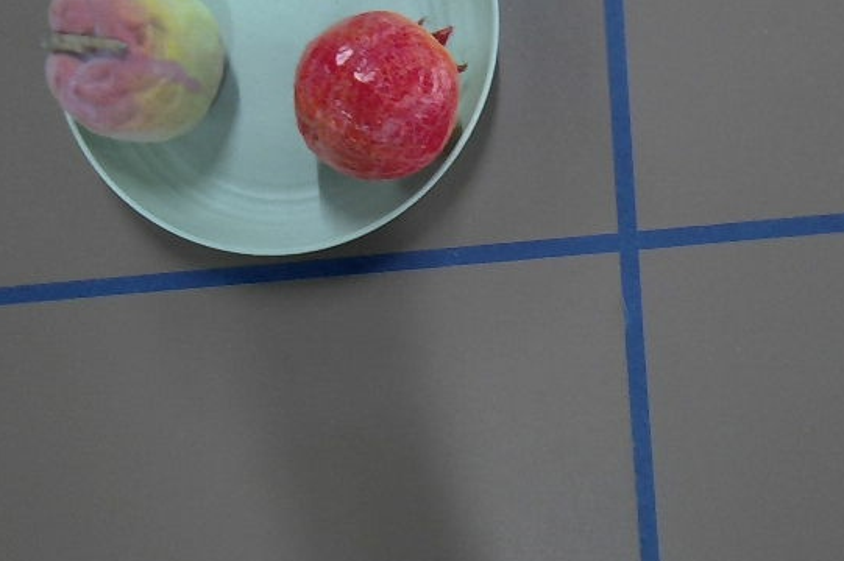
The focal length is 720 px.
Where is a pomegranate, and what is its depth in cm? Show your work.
Location: (378, 78)
Endpoints: (379, 11), (379, 178)
Size in pixels = 178 - 11 = 167 px
True size: about 7.4 cm
Distance = focal length * true size / size in pixels = 720 * 7.4 / 167 = 31.9 cm
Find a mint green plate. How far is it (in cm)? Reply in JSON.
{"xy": [241, 187], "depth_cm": 38.9}
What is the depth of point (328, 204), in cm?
38.3
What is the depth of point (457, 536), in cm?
39.7
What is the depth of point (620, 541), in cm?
39.3
